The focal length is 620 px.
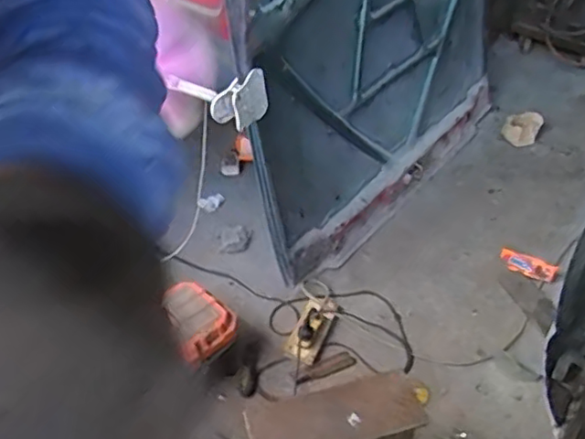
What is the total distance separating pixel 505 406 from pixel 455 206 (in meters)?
0.899

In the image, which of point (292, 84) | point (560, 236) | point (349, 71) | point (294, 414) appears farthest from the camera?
point (560, 236)

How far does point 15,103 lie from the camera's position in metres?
0.204

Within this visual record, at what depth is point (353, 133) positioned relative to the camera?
178.8 cm

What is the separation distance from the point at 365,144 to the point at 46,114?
168.2 centimetres

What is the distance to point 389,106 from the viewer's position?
1.872 meters

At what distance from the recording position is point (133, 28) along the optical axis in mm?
292

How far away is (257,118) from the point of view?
4.587 feet

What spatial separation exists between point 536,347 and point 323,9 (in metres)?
0.994

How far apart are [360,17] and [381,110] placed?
292mm

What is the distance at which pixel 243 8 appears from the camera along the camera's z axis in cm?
122.8

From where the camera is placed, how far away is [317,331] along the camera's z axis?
1.629 m

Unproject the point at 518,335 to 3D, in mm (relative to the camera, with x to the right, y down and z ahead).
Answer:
(577, 295, 1618)

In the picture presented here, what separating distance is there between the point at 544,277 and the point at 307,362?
0.737m

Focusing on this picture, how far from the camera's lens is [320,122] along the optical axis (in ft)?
5.166

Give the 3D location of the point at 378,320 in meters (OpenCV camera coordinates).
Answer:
(0.233, 0.273, 1.702)

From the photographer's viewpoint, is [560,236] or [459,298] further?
[560,236]

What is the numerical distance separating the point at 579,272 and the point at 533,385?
2.705ft

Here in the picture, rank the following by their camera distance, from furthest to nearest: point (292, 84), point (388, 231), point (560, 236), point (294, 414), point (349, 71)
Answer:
point (560, 236) > point (388, 231) > point (349, 71) > point (292, 84) > point (294, 414)

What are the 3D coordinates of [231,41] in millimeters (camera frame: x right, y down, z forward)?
(-130, -377, 1292)

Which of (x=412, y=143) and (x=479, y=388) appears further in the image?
(x=412, y=143)

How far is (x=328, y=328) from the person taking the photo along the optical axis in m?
1.645

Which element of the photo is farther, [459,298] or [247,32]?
[459,298]
